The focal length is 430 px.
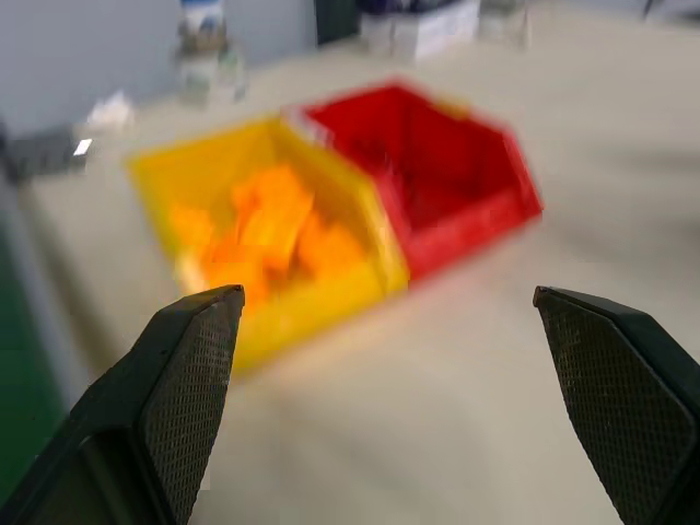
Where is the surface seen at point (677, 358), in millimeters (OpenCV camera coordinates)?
(50, 14, 65)

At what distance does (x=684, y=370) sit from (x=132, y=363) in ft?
0.268

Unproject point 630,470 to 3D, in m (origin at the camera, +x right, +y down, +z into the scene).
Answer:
(0.045, 0.033, 0.068)

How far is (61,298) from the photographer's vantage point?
0.288 meters

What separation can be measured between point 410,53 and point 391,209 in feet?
1.548

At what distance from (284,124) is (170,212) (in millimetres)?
102

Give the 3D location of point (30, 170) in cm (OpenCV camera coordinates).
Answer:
(-30.9, -9.2, 41.0)

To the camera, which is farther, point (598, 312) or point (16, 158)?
point (16, 158)

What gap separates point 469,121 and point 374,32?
0.420m

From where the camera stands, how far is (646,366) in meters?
0.064

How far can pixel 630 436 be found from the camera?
68 millimetres

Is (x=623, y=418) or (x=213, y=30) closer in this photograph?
(x=623, y=418)

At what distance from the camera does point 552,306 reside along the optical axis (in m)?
0.098

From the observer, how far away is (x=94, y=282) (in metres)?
0.301

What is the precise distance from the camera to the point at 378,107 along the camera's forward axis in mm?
359

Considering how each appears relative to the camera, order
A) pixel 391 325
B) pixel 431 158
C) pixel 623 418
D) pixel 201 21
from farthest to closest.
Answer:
1. pixel 201 21
2. pixel 431 158
3. pixel 391 325
4. pixel 623 418

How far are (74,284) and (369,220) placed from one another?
0.215m

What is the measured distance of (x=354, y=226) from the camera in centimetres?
25.7

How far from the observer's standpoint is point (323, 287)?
0.231 metres

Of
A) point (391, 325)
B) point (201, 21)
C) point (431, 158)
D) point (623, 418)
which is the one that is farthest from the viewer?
point (201, 21)

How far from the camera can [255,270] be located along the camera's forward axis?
240 millimetres

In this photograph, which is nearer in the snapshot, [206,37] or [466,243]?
[466,243]

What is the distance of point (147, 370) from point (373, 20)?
659mm
